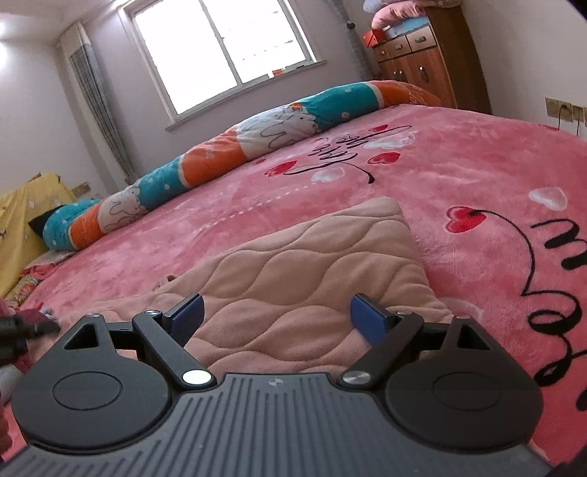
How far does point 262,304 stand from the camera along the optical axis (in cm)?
18.5

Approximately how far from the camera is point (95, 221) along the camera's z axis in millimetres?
967

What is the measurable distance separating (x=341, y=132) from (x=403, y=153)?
351 millimetres

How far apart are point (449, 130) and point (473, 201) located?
0.830ft

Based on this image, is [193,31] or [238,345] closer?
[238,345]

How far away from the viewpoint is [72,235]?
3.205 ft

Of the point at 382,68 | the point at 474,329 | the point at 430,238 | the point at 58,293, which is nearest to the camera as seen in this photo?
the point at 474,329

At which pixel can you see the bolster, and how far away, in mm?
(228,154), 872 mm

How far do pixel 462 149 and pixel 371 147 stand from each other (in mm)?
182

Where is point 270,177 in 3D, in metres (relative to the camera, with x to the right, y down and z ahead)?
(-0.024, -0.121, 0.551)

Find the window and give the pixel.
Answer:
(224, 51)

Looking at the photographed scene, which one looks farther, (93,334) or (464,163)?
(464,163)

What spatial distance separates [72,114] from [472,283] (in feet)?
9.230

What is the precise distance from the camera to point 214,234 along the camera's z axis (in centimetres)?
43.1

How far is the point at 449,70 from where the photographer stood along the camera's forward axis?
1.010 meters

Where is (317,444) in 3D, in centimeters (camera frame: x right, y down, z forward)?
(0.6, 3.8, 3.9)

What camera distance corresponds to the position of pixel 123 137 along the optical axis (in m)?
2.031

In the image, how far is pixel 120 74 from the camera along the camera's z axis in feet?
5.873

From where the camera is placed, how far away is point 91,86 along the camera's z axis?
169.0 centimetres

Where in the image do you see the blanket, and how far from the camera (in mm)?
(459, 165), 289 mm

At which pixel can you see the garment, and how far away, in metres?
(312, 264), 0.190 metres

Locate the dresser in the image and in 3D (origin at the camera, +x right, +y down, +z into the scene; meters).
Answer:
[422, 59], at (0.796, -1.003, 1.154)
